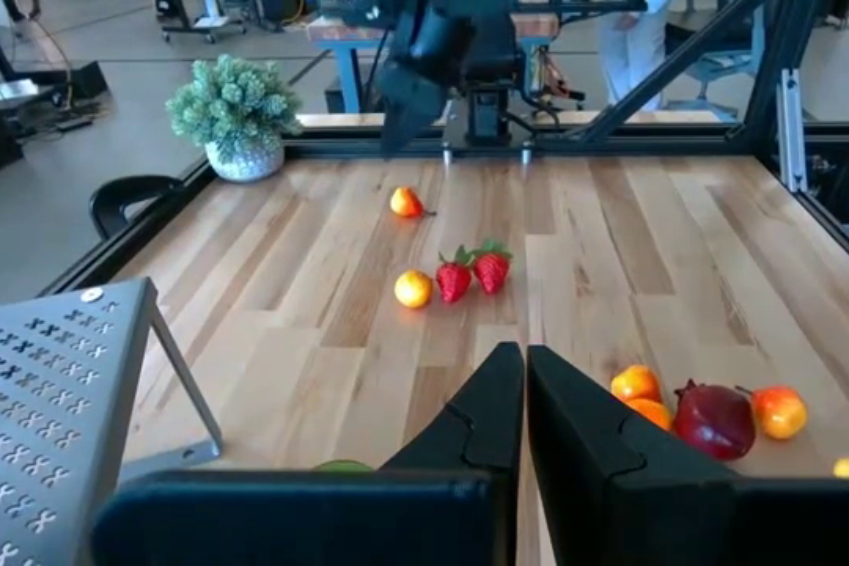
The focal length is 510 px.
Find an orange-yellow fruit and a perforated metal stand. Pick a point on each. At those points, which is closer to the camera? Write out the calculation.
Orange-yellow fruit: pixel (634, 384), depth ≈ 34.0 cm
Perforated metal stand: pixel (57, 346), depth ≈ 22.1 cm
Comparison: 22.1 < 34.0
Closer: perforated metal stand
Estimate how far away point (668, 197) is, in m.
0.60
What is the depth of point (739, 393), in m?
0.32
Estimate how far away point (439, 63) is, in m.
0.39
